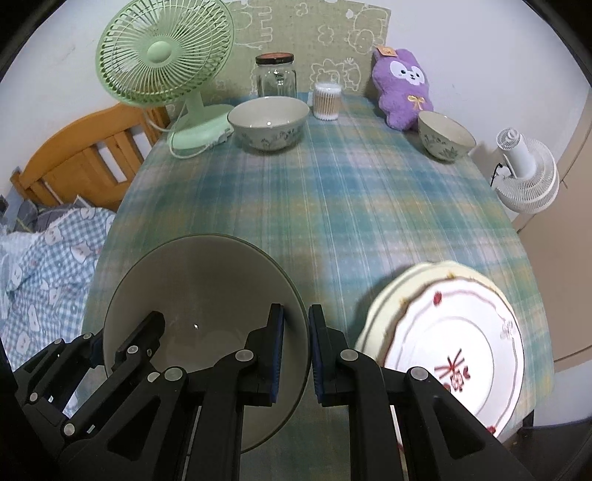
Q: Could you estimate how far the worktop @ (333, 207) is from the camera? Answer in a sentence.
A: It's roughly 11.3 in from the lens.
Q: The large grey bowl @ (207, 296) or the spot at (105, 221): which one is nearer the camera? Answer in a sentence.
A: The large grey bowl @ (207, 296) is closest.
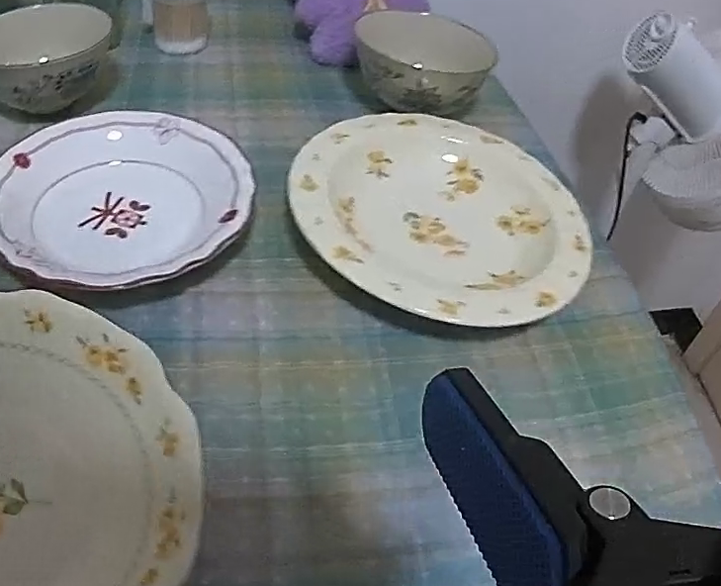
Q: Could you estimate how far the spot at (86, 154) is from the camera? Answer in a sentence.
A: It's roughly 15.4 in from the lens.
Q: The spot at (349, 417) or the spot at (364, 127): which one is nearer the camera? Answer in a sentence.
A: The spot at (349, 417) is closest.
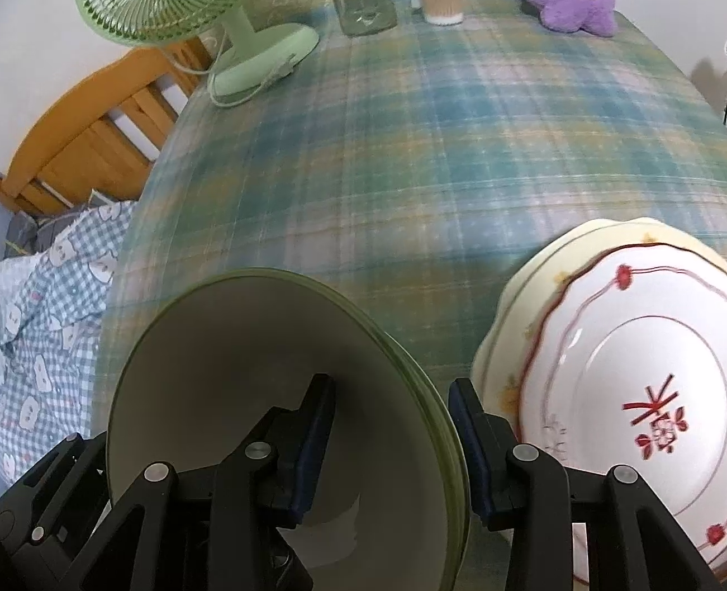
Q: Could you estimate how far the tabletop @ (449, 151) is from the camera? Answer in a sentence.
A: It's roughly 9.7 in from the lens.
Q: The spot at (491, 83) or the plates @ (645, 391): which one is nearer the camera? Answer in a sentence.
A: The plates @ (645, 391) is closest.
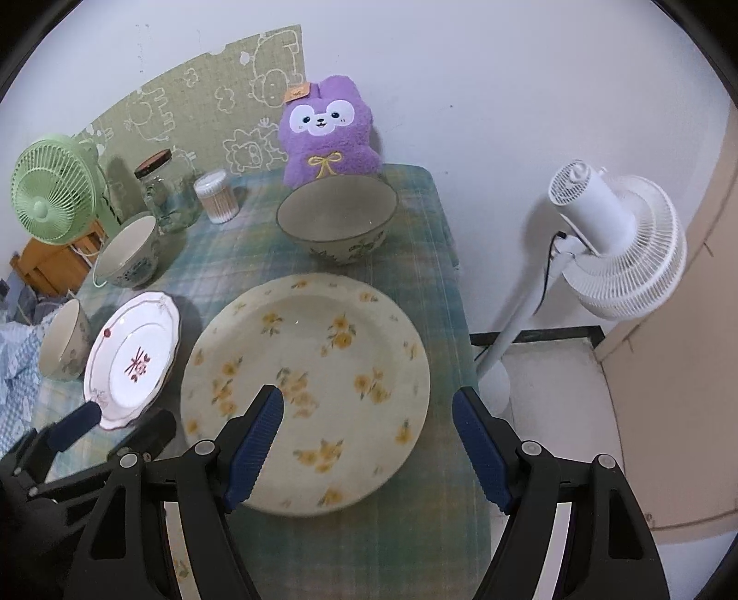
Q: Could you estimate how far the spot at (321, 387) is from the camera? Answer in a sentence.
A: It's roughly 9.1 in from the lens.
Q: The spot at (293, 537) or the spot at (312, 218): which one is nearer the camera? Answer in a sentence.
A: The spot at (293, 537) is closest.
